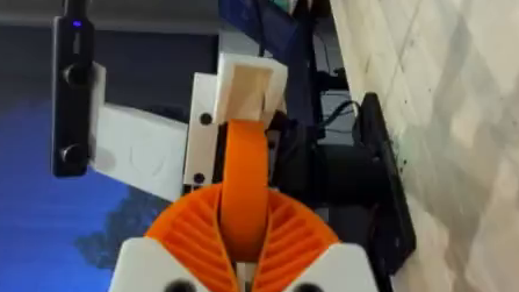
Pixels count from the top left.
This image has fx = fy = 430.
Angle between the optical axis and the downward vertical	84 deg
